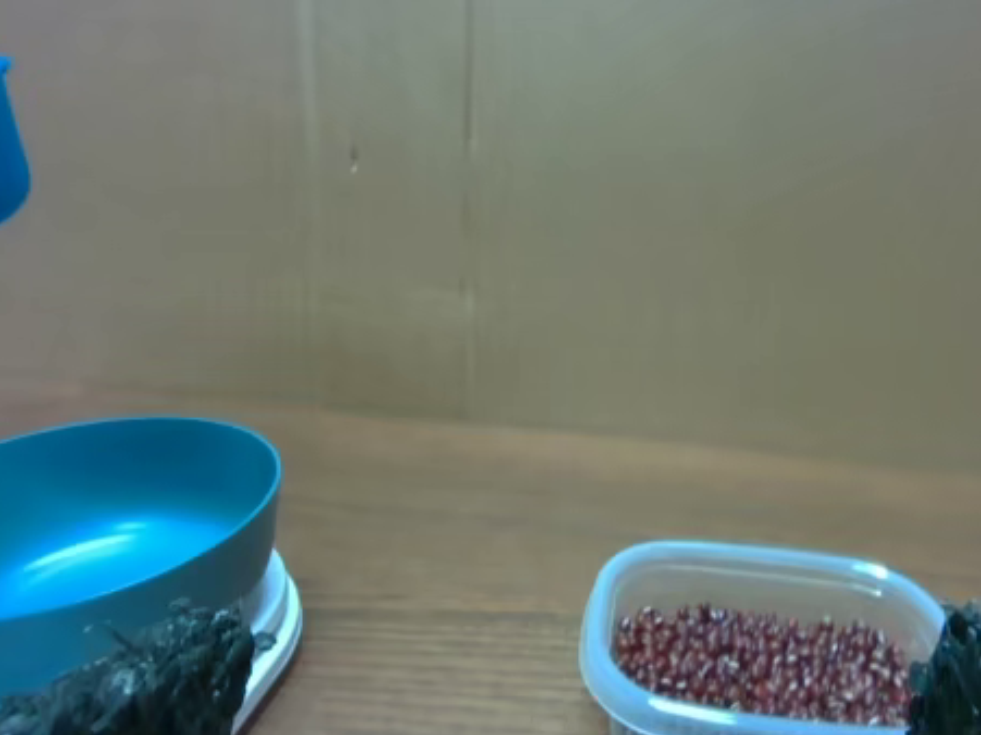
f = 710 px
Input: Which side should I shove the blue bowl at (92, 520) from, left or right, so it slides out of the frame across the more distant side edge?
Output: Left
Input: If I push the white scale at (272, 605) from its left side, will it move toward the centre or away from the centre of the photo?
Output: Toward the centre
